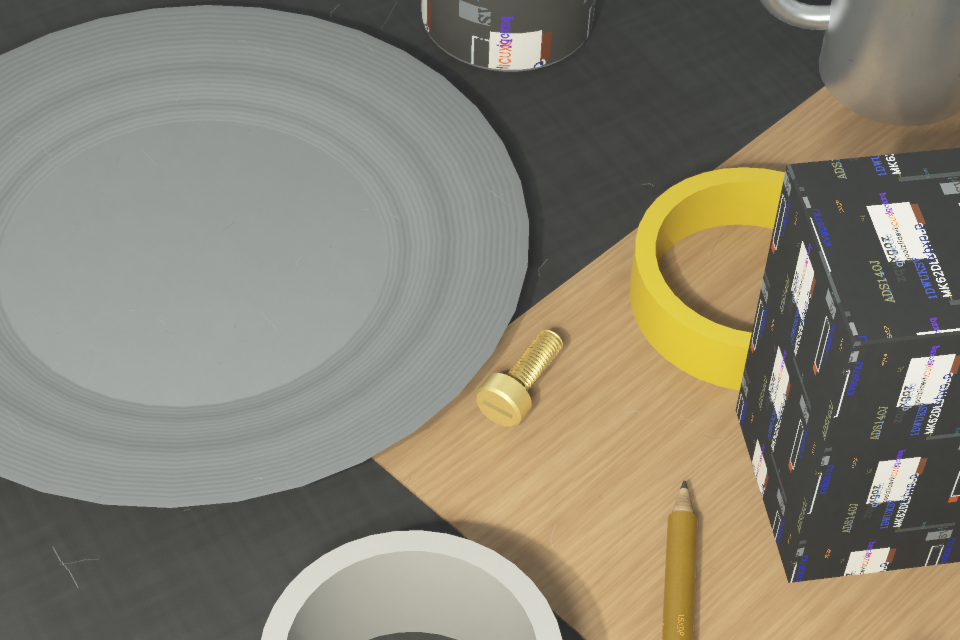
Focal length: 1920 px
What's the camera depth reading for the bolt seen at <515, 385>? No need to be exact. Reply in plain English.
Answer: Approximately 68 cm.
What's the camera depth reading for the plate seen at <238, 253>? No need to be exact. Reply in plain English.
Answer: Approximately 73 cm.
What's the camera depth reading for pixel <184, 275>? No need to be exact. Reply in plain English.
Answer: Approximately 72 cm.
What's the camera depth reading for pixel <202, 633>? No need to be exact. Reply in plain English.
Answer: Approximately 63 cm.
